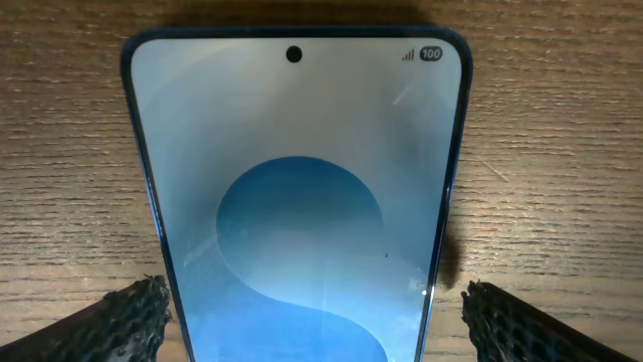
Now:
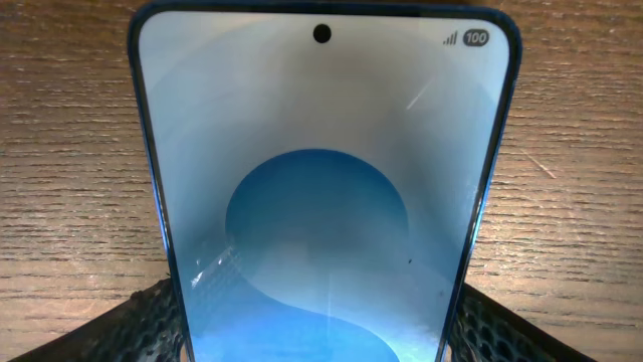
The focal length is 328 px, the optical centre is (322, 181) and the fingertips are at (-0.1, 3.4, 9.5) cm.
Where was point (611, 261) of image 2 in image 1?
[563, 256]
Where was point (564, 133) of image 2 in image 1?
[513, 141]
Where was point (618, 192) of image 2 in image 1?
[565, 193]
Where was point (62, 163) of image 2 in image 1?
[56, 174]
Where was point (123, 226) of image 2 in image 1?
[114, 232]
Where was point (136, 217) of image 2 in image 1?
[126, 223]
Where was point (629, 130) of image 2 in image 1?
[570, 138]
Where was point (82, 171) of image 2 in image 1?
[75, 181]
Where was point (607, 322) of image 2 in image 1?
[564, 311]
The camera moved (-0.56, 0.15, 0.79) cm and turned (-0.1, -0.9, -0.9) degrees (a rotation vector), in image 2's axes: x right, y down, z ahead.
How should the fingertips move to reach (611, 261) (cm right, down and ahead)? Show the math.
In image 1: (563, 256)
Lens distortion: small
With the camera's turn undone = (563, 256) rotated by (0.1, 0.9, 0.9) degrees = (570, 260)
Disparity in x = 570 - 611 = -41 px
Pixels from centre = 570 - 322 = 248 px
Depth = (focal length × move right - pixels from centre × move ahead) / disparity = (328 × (-0.56) - 248 × 0.79) / (-41) = (-183.68 - 195.92) / (-41) = -379.6 / (-41) = 9.3 cm
Right of the camera = (x - centre x) × depth / focal length = (611 - 322) × 9.3 / 328 = 8.2 cm
Down from the camera = (y - centre y) × depth / focal length = (261 - 181) × 9.3 / 328 = 2.3 cm
Offset = (right, down, depth) - fingertips = (8.2, 2.3, 9.3) - (-0.1, 3.4, 9.5) = (8.3, -1.1, -0.2) cm
Is that point where the fingertips would close? no
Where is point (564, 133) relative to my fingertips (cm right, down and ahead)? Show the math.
In image 1: (513, 141)
Lens distortion: small
With the camera's turn undone = (513, 141) rotated by (0.1, 0.9, 0.9) degrees = (521, 143)
Disparity in x = 521 - 564 = -43 px
Pixels from centre = 521 - 322 = 199 px
Depth = (focal length × move right - pixels from centre × move ahead) / disparity = (328 × (-0.56) - 199 × 0.79) / (-43) = (-183.68 - 157.21) / (-43) = -340.89 / (-43) = 7.9 cm
Right of the camera = (x - centre x) × depth / focal length = (564 - 322) × 7.9 / 328 = 5.8 cm
Down from the camera = (y - centre y) × depth / focal length = (133 - 181) × 7.9 / 328 = -1.2 cm
Offset = (right, down, depth) - fingertips = (5.8, -1.2, 7.9) - (-0.1, 3.4, 9.5) = (5.9, -4.6, -1.6) cm
Is that point where the fingertips would close? no
